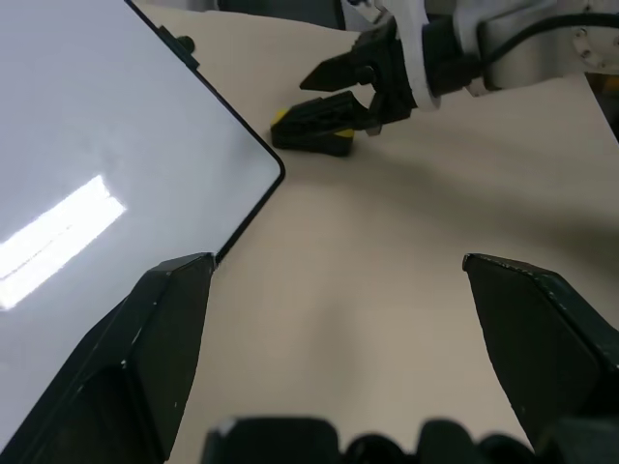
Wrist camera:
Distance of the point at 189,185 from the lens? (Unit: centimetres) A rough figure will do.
roughly 22 centimetres
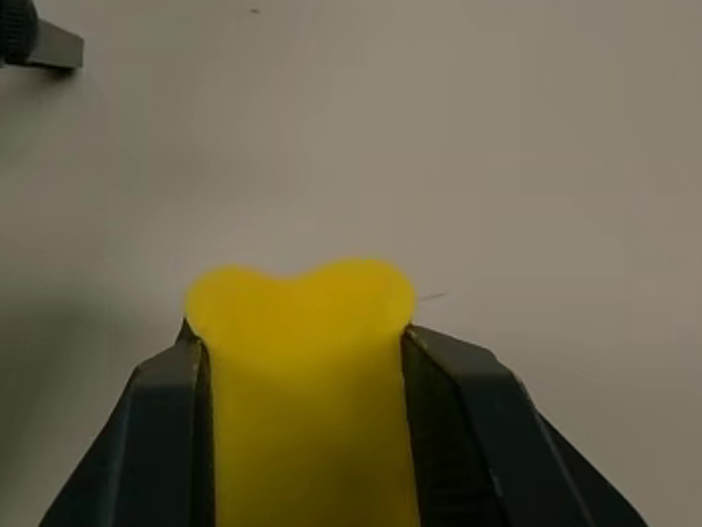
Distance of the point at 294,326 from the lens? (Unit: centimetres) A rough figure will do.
roughly 10 centimetres
